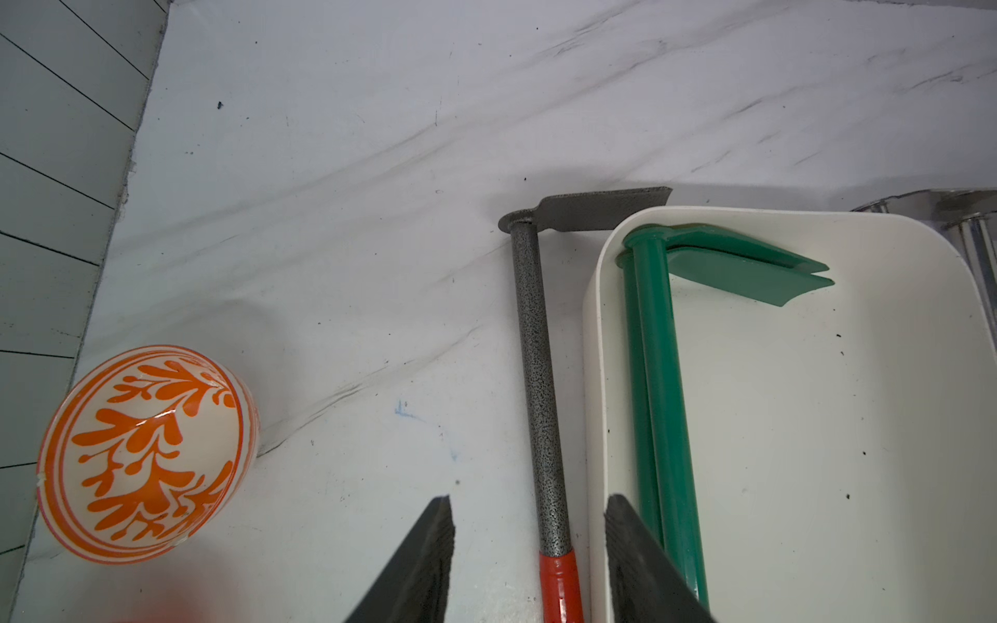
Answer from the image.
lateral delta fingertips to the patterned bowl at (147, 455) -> 24 cm to the left
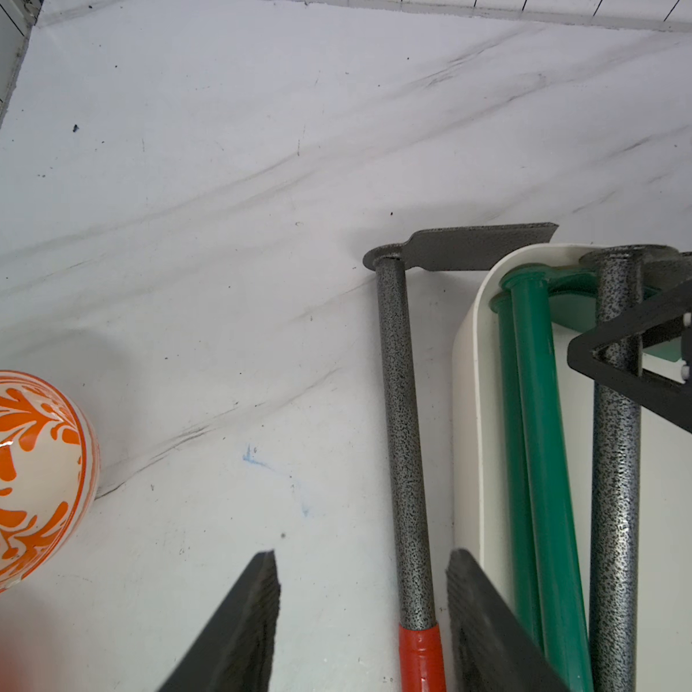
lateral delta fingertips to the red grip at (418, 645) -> 4 cm to the right
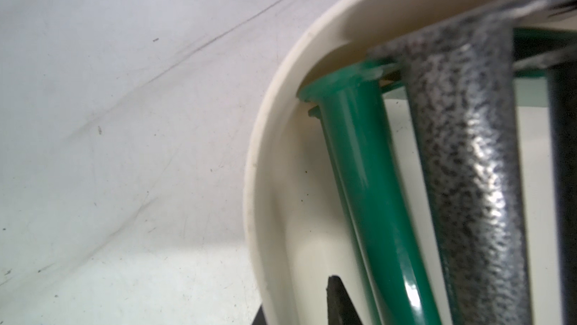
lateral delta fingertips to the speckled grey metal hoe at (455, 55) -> 4 cm to the right
